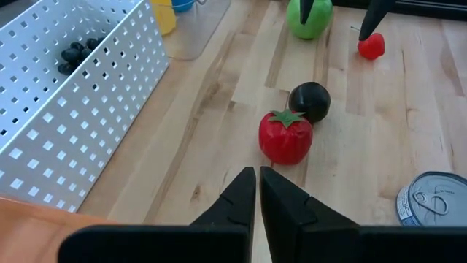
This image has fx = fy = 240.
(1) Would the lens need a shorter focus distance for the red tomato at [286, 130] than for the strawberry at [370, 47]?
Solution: yes
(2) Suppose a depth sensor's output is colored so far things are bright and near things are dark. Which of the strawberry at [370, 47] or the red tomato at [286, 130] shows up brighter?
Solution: the strawberry
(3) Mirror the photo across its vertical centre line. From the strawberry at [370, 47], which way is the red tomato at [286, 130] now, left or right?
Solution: right
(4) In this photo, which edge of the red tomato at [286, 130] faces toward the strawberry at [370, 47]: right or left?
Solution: right
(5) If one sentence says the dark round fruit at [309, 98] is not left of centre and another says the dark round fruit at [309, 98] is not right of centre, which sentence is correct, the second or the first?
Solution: the first
